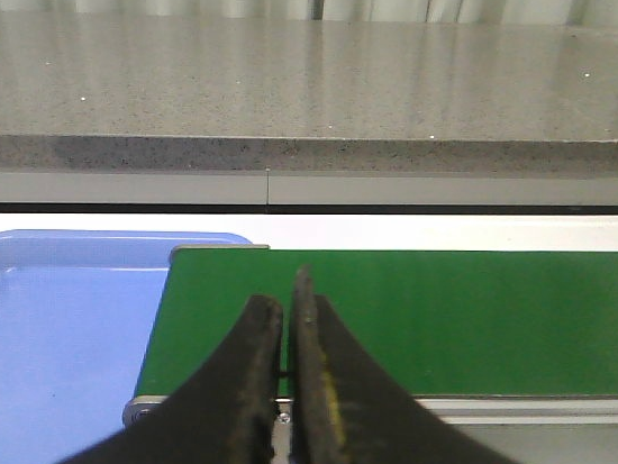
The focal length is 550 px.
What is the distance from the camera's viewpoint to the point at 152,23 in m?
1.045

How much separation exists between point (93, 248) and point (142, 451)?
490 millimetres

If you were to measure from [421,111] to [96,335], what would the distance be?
0.440 m

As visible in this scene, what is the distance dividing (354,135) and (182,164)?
0.190 m

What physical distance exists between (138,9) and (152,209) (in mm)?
653

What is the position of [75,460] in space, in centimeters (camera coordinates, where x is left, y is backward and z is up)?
(2.5, -6.0, -2.4)

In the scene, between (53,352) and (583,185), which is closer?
(53,352)

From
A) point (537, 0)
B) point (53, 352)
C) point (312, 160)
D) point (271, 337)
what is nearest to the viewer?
point (271, 337)

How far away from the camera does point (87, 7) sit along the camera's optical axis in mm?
1086

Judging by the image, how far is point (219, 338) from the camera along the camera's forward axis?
0.358 metres

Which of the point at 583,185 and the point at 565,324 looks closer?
the point at 565,324

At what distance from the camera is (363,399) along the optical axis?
7.5 centimetres

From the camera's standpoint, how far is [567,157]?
0.603 m

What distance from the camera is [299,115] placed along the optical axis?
64.4 cm

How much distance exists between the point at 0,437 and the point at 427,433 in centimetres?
38.3

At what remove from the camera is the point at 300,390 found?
8.7cm

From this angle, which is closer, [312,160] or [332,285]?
[332,285]

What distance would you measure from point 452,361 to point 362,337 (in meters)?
0.057

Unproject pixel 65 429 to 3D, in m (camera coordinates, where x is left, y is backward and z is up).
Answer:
(0.162, -0.372, -0.131)

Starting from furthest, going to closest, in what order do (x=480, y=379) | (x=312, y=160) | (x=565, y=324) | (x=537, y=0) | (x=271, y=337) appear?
(x=537, y=0) > (x=312, y=160) > (x=565, y=324) > (x=480, y=379) > (x=271, y=337)

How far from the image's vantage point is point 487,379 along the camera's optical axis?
33.6cm

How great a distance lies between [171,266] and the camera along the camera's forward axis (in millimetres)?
421

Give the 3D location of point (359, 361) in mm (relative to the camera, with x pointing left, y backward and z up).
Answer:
(-8, -87, -20)
